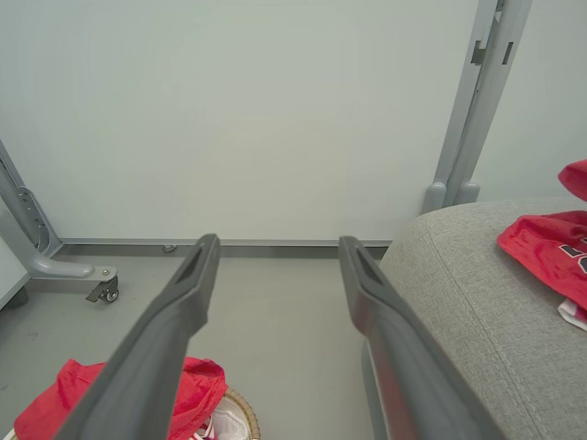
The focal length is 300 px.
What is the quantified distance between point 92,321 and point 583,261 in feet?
2.713

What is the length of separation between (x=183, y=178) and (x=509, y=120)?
0.671 meters

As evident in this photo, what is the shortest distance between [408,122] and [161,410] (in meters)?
0.633

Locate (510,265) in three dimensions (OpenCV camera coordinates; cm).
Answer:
(20.3, 4.3, 29.4)

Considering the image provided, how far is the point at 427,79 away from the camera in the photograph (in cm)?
55.3

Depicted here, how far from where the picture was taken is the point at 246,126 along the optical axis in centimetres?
59.8

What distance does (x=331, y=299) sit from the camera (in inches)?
27.58

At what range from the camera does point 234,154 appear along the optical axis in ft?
2.075

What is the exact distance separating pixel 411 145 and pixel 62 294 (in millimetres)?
899

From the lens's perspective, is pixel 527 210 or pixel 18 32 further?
pixel 18 32

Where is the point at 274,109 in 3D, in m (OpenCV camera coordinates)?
(-0.037, -0.214, 0.580)

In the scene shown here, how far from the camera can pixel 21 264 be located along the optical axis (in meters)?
0.629

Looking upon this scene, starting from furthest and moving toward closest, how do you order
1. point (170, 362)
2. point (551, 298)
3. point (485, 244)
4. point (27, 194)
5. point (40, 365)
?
point (27, 194) → point (40, 365) → point (485, 244) → point (551, 298) → point (170, 362)

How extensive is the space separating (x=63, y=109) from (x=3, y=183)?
0.826 ft

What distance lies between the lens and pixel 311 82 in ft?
1.815

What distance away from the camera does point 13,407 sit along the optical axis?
0.488 metres

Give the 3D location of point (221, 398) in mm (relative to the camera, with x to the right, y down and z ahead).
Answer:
(-92, 228, 373)

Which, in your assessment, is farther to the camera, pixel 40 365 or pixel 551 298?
pixel 40 365

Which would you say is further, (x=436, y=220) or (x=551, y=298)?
(x=436, y=220)

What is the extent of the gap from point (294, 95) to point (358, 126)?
0.138 meters

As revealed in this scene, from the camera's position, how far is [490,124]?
59.7 cm

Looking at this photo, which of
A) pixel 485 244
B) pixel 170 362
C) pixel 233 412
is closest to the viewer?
pixel 170 362

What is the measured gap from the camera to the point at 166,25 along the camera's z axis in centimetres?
49.4
